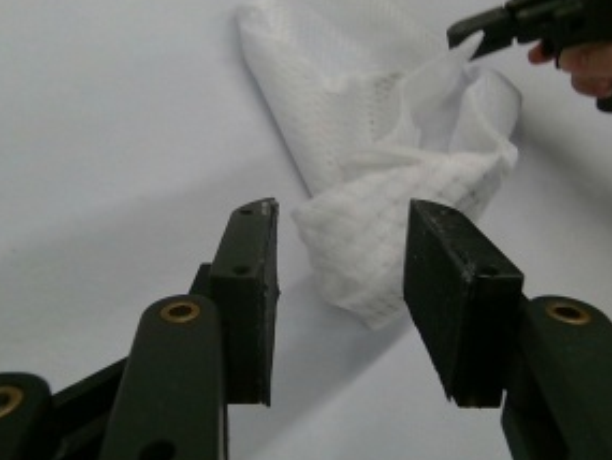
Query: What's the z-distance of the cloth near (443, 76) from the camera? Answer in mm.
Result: About 278 millimeters from the camera.
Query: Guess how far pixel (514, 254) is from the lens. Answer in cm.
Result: 31.3 centimeters or so.
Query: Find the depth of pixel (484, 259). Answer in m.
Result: I'd estimate 0.081 meters.
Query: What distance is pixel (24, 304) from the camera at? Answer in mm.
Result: Estimated at 169 millimeters.
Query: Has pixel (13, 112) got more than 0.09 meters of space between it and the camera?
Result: Yes
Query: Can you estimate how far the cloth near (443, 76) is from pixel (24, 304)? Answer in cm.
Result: Best guess: 24.5 centimeters.
